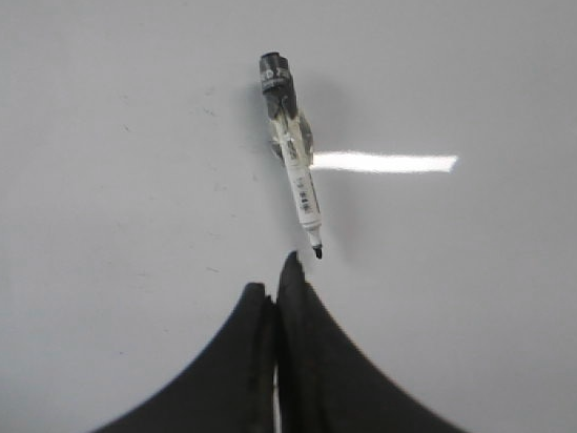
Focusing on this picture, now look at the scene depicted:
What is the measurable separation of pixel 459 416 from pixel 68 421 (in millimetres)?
272

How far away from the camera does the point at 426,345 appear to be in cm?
36.9

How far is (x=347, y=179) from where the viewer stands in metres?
0.361

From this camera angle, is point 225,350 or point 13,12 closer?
point 225,350

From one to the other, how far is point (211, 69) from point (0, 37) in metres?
0.142

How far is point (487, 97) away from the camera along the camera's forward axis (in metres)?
0.364

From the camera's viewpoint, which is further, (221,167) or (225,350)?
(221,167)

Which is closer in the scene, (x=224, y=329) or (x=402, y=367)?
(x=224, y=329)

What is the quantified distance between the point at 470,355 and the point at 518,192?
0.120m

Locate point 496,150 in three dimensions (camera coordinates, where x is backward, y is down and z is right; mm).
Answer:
(-366, -46, 146)

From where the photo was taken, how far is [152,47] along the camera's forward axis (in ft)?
1.146

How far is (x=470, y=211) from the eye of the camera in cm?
36.6

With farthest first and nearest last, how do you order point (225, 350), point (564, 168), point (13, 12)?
point (564, 168) → point (13, 12) → point (225, 350)

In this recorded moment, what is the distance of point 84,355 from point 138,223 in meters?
0.097

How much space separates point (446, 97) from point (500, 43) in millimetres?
54

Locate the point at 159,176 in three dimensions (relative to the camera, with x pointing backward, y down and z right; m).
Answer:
(-0.354, -0.028, -0.089)

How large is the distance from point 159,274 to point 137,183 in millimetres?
65

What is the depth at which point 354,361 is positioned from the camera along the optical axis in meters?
0.085

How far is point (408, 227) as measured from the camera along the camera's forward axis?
1.196 feet

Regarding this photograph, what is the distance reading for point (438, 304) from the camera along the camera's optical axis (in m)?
0.368

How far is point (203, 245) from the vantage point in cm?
35.7

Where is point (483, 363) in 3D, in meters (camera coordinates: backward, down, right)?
(-0.372, 0.103, 0.138)

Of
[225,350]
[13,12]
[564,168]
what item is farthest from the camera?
[564,168]
